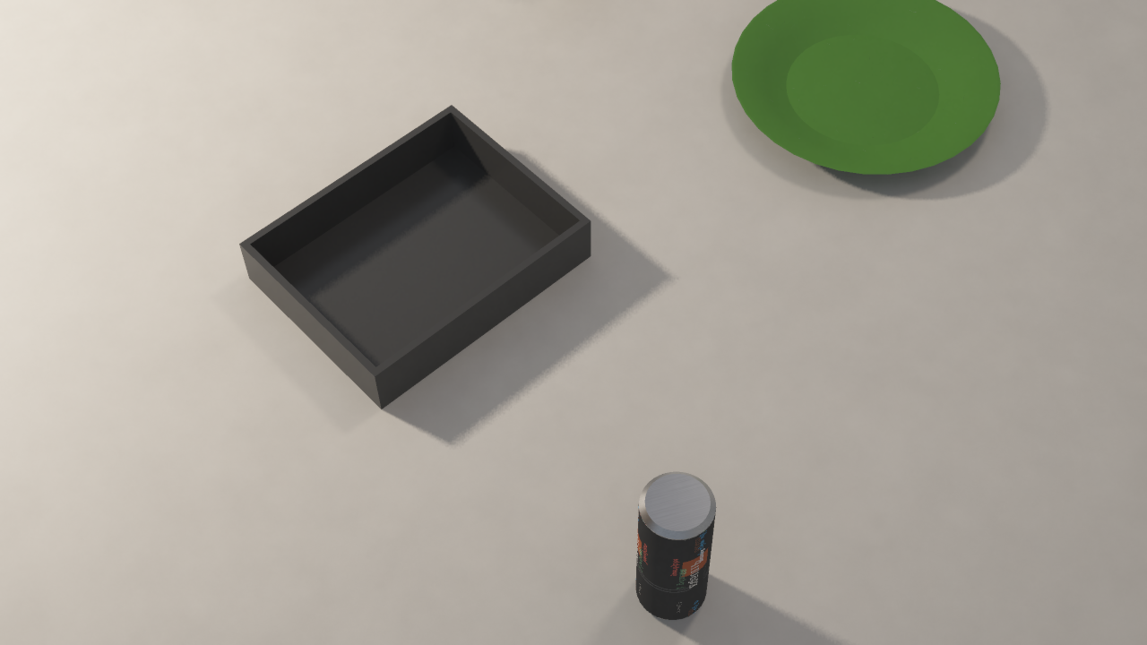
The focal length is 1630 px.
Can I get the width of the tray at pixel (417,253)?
24 cm
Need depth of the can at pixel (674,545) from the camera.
111 cm
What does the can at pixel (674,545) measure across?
5 cm
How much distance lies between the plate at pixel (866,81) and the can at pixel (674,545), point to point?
59 cm
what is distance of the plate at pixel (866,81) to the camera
152 cm
